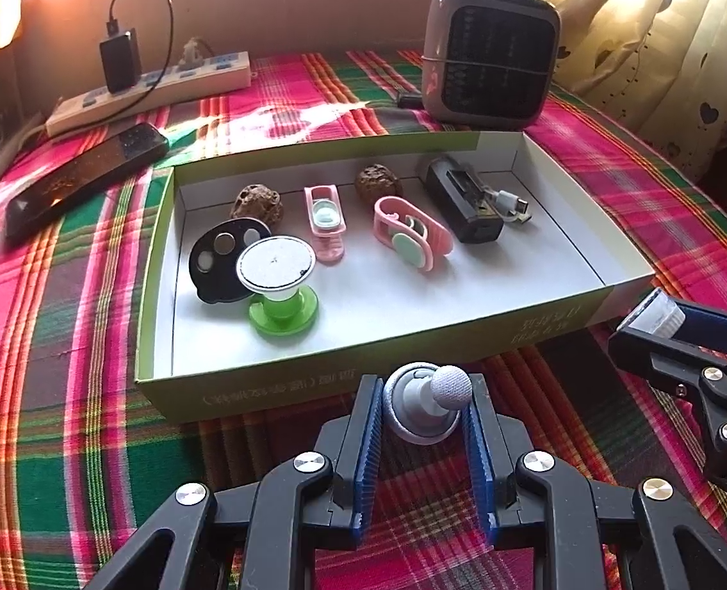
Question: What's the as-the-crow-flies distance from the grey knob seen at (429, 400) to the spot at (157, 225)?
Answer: about 15.0 centimetres

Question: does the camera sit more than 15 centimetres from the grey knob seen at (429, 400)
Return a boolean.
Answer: false

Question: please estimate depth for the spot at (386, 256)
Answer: about 21.1 centimetres

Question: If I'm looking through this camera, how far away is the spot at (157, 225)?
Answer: about 17.2 centimetres

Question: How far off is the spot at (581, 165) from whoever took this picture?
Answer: about 30.0 centimetres

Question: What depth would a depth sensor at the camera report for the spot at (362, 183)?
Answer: about 22.2 centimetres

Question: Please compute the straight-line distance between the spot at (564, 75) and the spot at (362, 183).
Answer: about 55.0 centimetres

